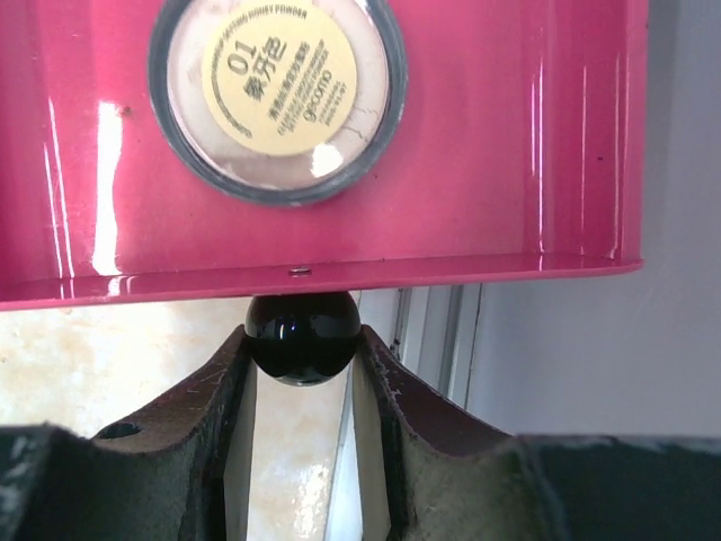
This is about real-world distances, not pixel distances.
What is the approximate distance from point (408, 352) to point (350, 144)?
168 mm

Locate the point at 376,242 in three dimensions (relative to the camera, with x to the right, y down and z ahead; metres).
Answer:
(0.005, -0.009, 0.152)

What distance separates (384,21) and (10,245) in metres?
0.12

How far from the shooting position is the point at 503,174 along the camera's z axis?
0.15m

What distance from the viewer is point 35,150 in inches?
5.09

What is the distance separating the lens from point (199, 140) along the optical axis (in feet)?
0.39

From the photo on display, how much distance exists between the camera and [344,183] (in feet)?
0.42

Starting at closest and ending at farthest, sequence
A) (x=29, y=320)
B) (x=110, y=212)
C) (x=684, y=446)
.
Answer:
(x=684, y=446) < (x=110, y=212) < (x=29, y=320)

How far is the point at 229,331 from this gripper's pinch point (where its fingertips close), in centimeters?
11.8

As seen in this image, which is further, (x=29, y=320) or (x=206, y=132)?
(x=29, y=320)

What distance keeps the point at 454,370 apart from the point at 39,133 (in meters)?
0.22

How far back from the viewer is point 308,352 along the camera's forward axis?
125mm

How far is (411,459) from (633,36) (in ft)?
0.39

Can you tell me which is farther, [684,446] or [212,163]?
[212,163]

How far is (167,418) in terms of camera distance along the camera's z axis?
0.257 feet

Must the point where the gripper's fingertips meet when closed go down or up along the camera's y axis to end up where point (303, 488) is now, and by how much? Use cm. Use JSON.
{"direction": "down", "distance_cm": 9.2}

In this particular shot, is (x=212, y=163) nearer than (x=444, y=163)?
Yes

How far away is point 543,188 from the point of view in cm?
15.6

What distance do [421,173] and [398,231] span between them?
19mm

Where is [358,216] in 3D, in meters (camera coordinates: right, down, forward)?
(-0.001, -0.016, 0.151)

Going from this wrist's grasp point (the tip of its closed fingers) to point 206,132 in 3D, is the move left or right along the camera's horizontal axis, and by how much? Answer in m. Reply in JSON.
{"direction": "left", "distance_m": 0.022}

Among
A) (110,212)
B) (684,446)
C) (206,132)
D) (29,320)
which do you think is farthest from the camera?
(29,320)

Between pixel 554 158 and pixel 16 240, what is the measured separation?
15.8 centimetres

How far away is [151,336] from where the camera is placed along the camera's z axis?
247mm

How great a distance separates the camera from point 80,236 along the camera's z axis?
5.42 inches

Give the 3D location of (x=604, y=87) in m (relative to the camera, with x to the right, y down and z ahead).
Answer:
(0.064, -0.048, 0.133)

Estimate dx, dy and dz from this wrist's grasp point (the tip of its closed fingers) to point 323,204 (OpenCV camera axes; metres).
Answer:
(0.005, -0.041, 0.000)
